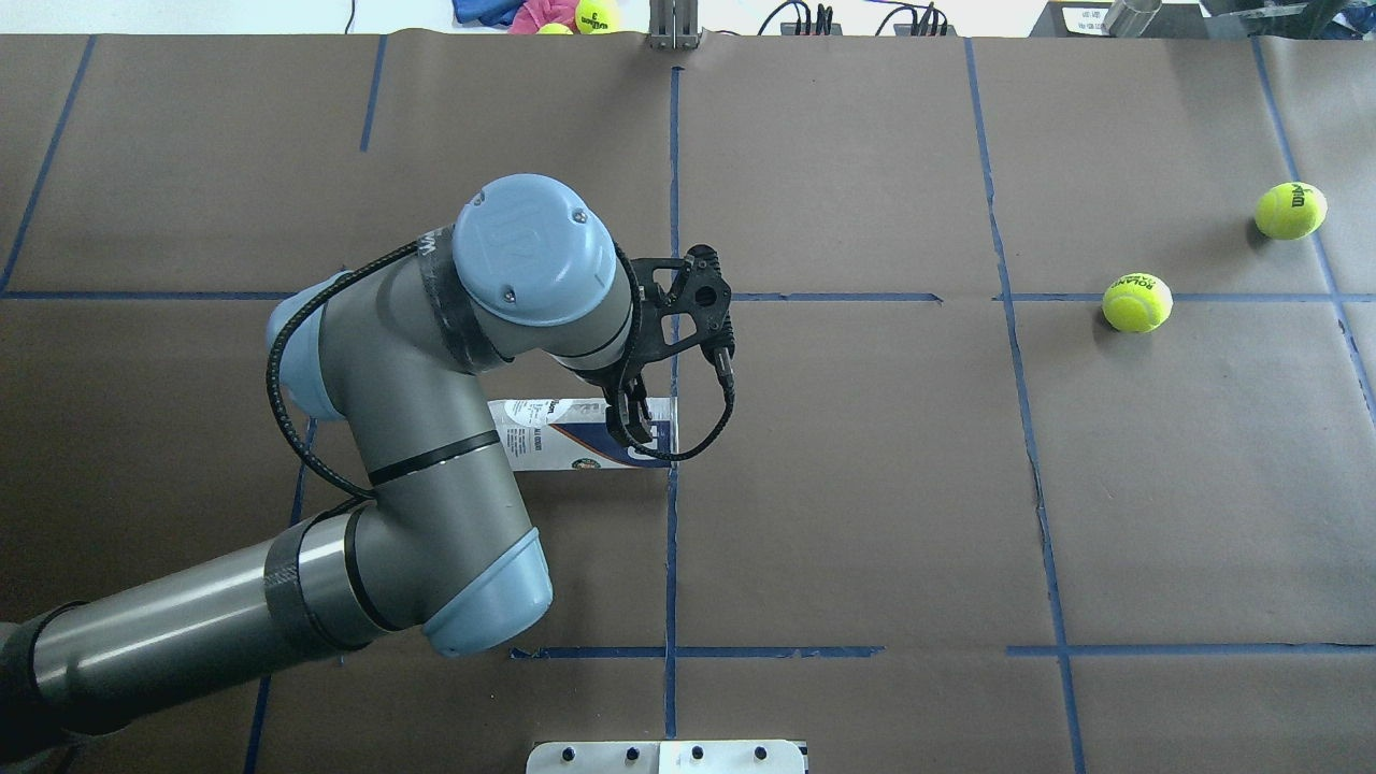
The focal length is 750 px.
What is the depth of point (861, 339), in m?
0.886
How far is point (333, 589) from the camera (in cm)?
40.5
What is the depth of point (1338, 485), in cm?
82.3
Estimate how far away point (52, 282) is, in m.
0.894
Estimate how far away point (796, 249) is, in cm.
92.4
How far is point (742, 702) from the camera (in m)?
0.739
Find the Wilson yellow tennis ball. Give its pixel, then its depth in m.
(1287, 210), 0.890 m
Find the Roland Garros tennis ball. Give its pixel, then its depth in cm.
(1133, 302), 83.7 cm
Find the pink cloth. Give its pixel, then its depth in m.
(534, 14), 1.160 m
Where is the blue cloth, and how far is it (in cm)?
(469, 13), 117.7 cm
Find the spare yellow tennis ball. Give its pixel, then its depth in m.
(592, 16), 1.119 m
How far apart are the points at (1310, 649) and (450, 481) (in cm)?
87.0
